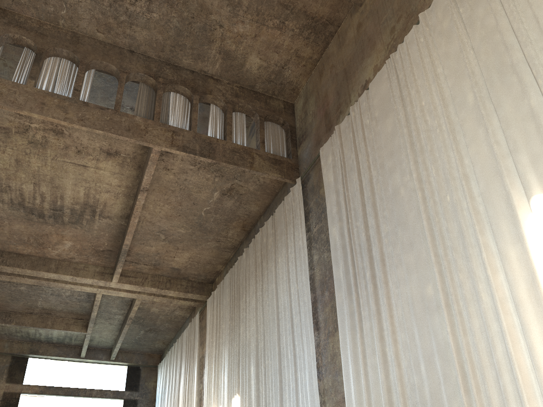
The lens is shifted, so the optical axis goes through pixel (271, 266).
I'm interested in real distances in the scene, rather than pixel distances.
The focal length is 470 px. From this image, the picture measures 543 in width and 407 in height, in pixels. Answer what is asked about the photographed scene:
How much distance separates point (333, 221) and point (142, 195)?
5300mm

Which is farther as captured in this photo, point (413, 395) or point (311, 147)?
point (311, 147)

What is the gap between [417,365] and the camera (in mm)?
6407

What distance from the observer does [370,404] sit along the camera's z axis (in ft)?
23.6

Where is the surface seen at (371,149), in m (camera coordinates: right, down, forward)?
(1.82, -2.12, 8.45)

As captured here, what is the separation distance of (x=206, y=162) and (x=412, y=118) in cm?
579

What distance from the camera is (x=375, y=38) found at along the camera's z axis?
9341 mm

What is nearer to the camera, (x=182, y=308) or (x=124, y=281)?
(x=124, y=281)

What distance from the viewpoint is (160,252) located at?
51.0 feet

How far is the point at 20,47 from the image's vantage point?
10922mm

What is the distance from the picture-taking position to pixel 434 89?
7.13m

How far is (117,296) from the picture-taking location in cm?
1843

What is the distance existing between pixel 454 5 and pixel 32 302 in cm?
1784

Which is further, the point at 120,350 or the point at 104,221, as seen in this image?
the point at 120,350

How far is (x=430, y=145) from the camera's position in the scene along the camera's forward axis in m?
6.92

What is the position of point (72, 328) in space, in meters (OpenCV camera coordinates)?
(-8.59, 2.70, 20.16)

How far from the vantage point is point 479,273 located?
568cm

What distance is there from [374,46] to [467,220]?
16.7ft

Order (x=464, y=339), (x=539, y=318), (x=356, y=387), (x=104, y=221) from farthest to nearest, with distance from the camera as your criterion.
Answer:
(x=104, y=221), (x=356, y=387), (x=464, y=339), (x=539, y=318)

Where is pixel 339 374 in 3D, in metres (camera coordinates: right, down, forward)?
(1.24, 1.98, 8.48)

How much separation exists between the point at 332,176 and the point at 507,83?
4276mm

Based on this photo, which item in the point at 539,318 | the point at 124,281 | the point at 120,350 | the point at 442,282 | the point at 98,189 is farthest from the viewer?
the point at 120,350

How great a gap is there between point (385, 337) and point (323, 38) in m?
7.71
